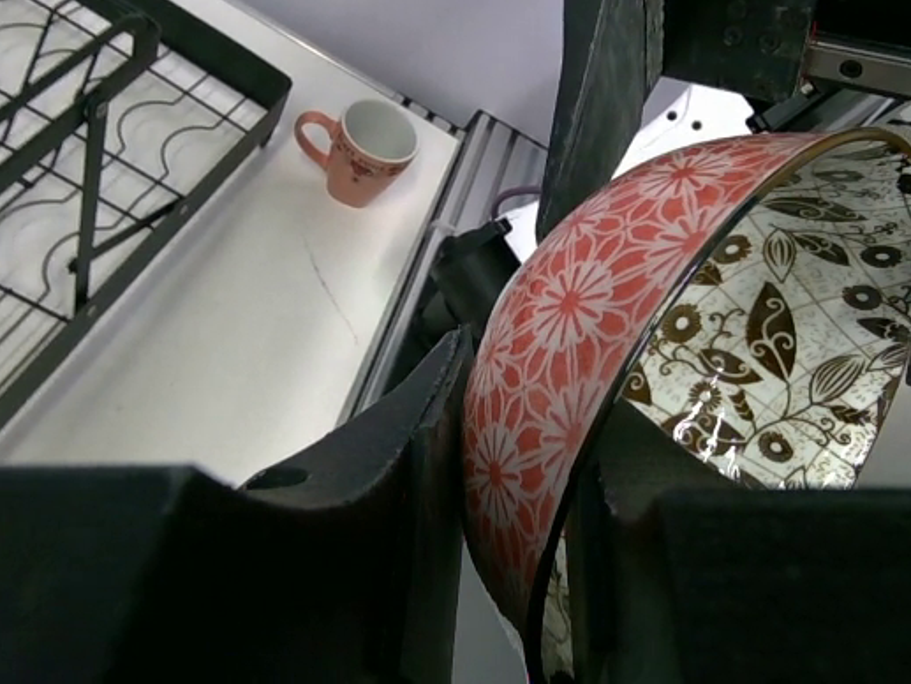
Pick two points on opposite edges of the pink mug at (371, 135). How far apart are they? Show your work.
Real span: about 8.8 cm
Edge pixels: (321, 167), (405, 115)
Apparent span = sqrt((405 - 321)^2 + (167 - 115)^2) = 99 px
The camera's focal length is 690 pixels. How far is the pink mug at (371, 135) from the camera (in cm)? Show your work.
Distance = focal length * real span / apparent span = 690 * 8.8 / 99 = 61.3 cm
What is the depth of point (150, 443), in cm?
46.0
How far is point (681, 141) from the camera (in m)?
0.475
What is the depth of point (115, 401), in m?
0.462
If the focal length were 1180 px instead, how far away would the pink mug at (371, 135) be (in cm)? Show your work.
Distance = focal length * real span / apparent span = 1180 * 8.8 / 99 = 104.9 cm
